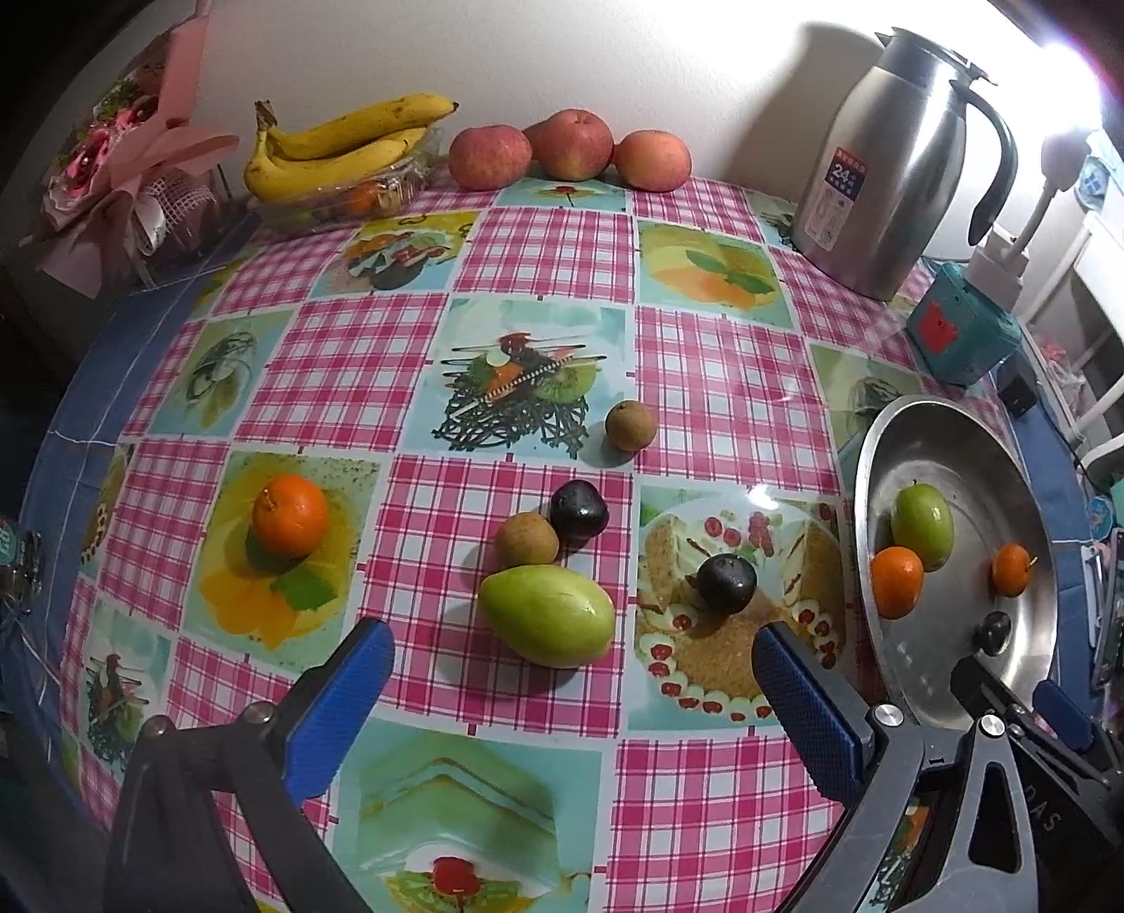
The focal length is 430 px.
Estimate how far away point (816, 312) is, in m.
0.266
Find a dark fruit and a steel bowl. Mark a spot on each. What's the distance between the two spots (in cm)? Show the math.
Dark fruit: at (723, 581), depth ≈ 16.7 cm
Steel bowl: at (922, 439), depth ≈ 21.1 cm
Offset across the image ≈ 18.2 cm
Depth offset = 21.1 − 16.7 = 4.4 cm
Total distance = √(offset across the image² + depth offset²) = √(18.2² + 4.4²) = 18.7 cm
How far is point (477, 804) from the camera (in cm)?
14.1
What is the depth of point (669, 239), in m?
0.288
